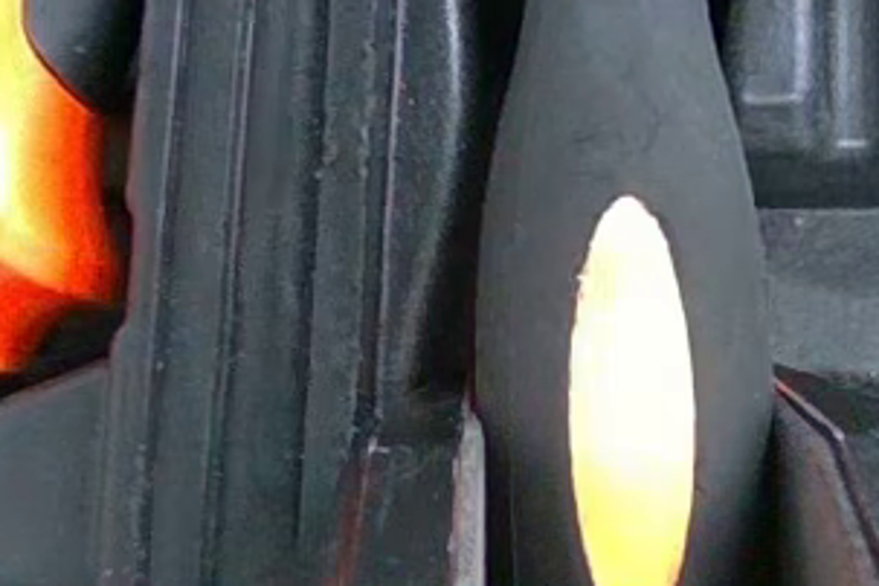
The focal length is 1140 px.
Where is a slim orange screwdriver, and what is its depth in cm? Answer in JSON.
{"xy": [622, 323], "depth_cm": 7.7}
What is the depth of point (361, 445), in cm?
8.2
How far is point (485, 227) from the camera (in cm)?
8.3
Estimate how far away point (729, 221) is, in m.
0.082
